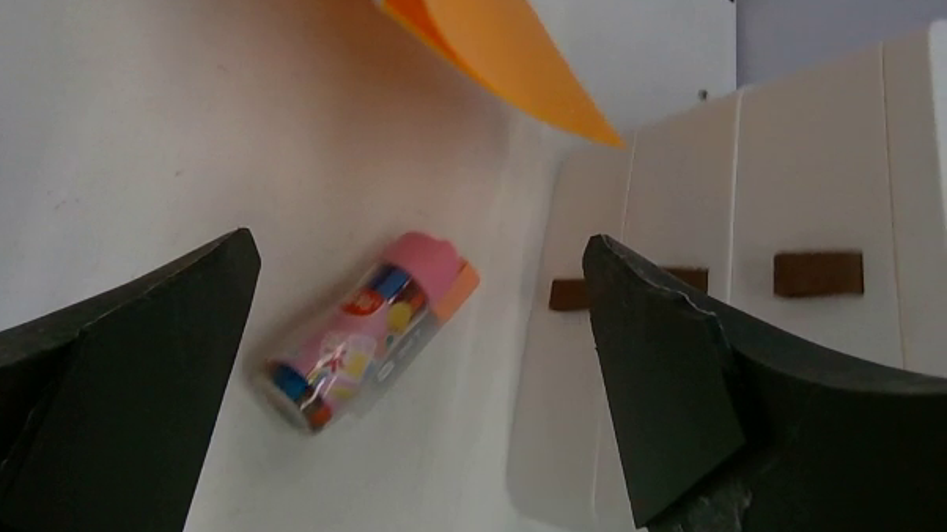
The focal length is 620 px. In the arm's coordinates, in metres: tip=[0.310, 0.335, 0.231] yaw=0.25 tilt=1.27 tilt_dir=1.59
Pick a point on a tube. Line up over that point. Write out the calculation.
Tube: pixel (373, 334)
Where the gripper would land: (186, 311)
Error right in the image ≈ 0.083 m
Error up in the image ≈ -0.009 m
Image right, in the arm's axes = (cos(yaw), sin(yaw)) = (cos(0.25), sin(0.25)) = (0.969, 0.247)
Image up, in the arm's axes = (-sin(yaw), cos(yaw)) = (-0.247, 0.969)
Move = error right × image right + error up × image up = 0.083 × (0.969, 0.247) + (-0.009) × (-0.247, 0.969) = (0.083, 0.012) m
Target = tip + move = (0.310, 0.335) + (0.083, 0.012) = (0.393, 0.347) m
Length of the move = √(0.083² + 0.012²) = 0.084 m
Lined up before the move (within 0.02 m)? 0.084 ≥ 0.02, so no
